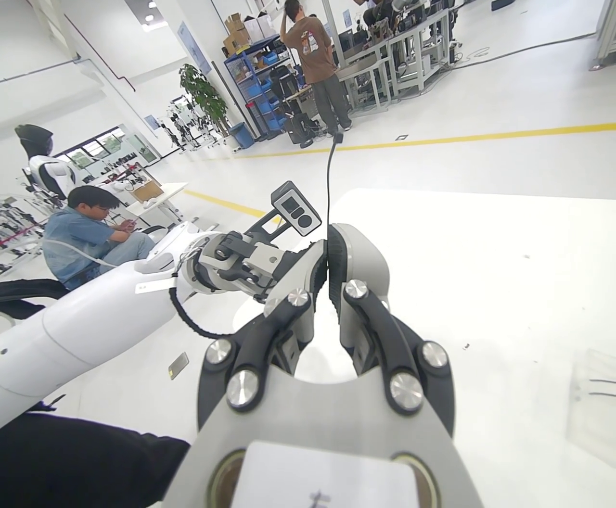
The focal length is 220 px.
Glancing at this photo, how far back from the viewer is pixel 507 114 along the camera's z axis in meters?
2.044

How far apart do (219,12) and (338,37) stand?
2.327 m

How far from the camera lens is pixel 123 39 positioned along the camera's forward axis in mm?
4689

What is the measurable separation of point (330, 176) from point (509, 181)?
5.439 ft

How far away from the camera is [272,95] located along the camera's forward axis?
4502mm

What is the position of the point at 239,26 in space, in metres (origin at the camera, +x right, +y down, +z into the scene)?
(-1.592, -3.887, 3.943)

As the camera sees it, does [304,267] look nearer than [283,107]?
Yes

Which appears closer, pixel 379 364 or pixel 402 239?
pixel 379 364

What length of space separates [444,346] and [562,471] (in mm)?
152

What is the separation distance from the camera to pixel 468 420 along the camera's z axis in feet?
0.892

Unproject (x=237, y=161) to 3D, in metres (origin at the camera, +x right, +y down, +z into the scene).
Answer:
(-1.927, -1.660, 4.647)

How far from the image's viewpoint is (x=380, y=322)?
7.7 cm

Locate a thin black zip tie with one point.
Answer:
(338, 138)

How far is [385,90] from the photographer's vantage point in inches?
139.30

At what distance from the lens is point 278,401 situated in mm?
58

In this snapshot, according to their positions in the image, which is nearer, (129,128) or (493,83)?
(493,83)

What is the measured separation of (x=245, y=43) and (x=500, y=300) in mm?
5561

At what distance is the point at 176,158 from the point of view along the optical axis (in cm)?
568.1

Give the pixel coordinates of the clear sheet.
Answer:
(594, 384)
